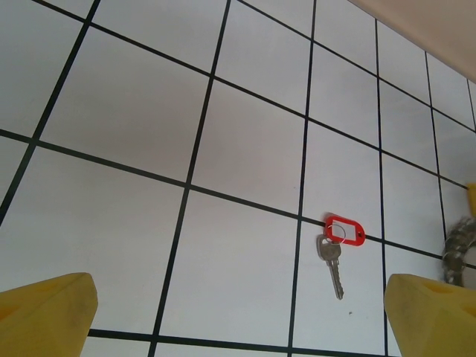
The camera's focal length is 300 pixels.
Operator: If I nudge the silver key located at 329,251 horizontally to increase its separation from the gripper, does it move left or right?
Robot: Right
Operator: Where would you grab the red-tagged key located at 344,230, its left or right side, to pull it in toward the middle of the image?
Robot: Left
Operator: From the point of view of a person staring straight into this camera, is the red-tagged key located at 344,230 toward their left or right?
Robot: Left
